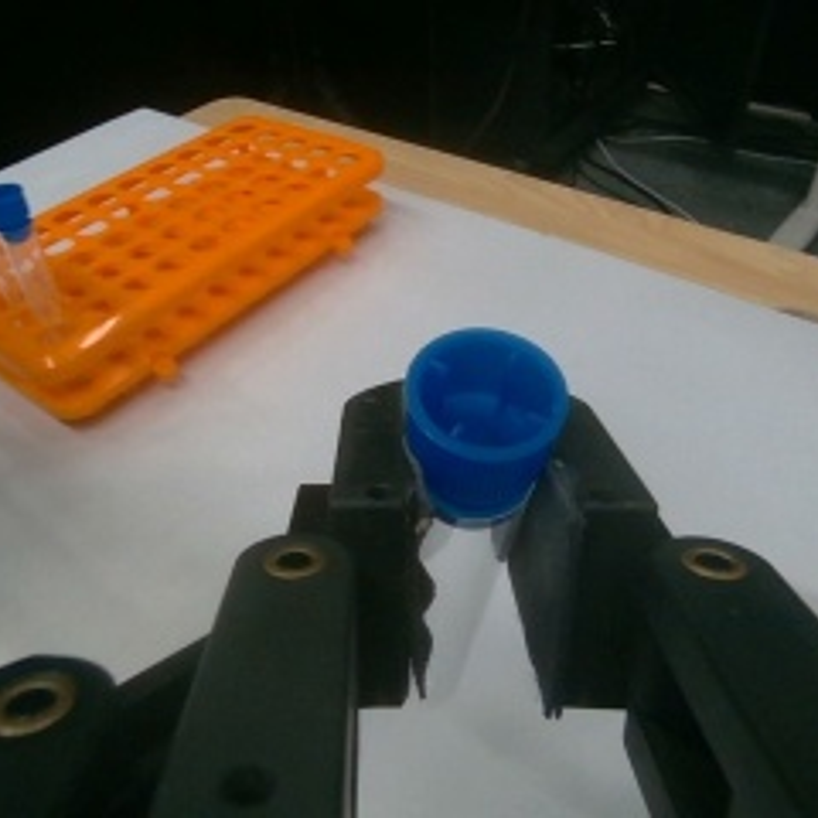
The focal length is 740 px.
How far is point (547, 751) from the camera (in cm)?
23.2
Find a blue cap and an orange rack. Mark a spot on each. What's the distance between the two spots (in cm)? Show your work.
Blue cap: pixel (485, 393), depth ≈ 8.4 cm
Orange rack: pixel (185, 240), depth ≈ 38.3 cm
Offset across the image ≈ 14.3 cm
Depth offset = 38.3 - 8.4 = 29.9 cm
Distance = sqrt(offset across the image^2 + depth offset^2) = sqrt(14.3^2 + 29.9^2) = 33.1 cm
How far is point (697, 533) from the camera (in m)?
0.293
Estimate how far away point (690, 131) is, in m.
1.938
